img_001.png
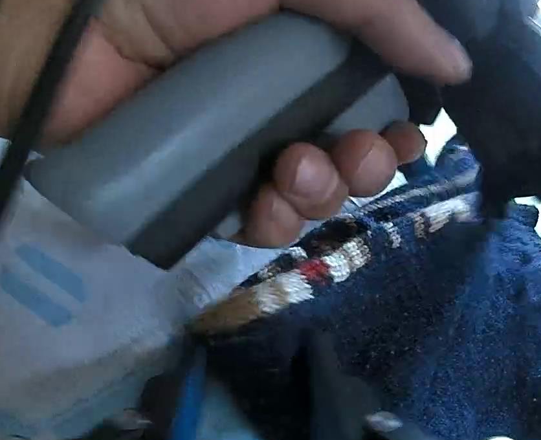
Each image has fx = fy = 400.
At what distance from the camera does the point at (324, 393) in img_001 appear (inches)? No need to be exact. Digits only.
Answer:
3
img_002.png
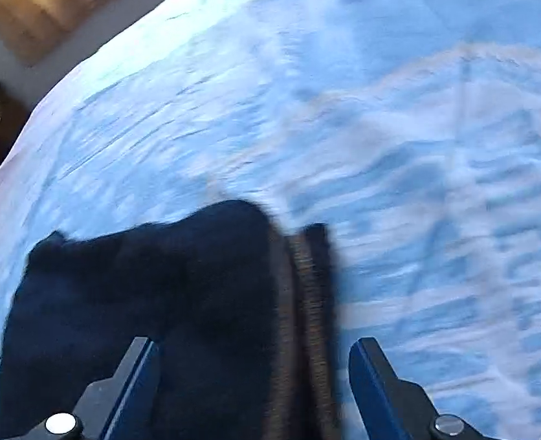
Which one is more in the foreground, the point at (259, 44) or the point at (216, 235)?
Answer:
point at (216, 235)
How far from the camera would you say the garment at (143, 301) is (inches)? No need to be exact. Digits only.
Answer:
7
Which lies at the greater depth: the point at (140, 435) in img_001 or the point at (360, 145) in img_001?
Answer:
point at (360, 145) in img_001
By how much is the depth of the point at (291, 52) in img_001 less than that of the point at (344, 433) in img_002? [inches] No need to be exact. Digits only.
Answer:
2
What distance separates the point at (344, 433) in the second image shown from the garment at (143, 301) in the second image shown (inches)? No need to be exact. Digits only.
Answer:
4
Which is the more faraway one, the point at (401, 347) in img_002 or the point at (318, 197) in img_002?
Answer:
point at (318, 197) in img_002
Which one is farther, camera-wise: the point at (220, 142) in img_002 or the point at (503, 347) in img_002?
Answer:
point at (220, 142) in img_002
